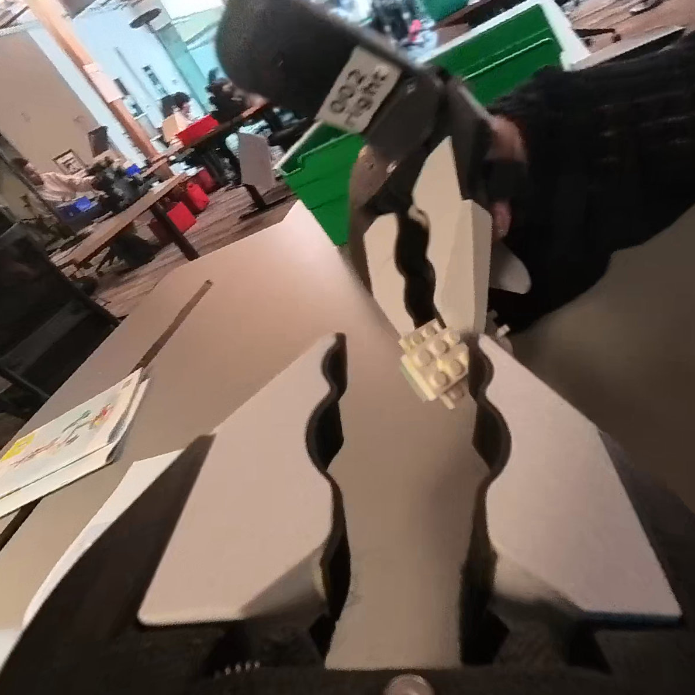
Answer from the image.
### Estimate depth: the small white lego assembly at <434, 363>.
about 0.160 metres

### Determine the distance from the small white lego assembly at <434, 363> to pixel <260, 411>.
about 0.075 metres

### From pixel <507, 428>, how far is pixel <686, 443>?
about 0.137 metres

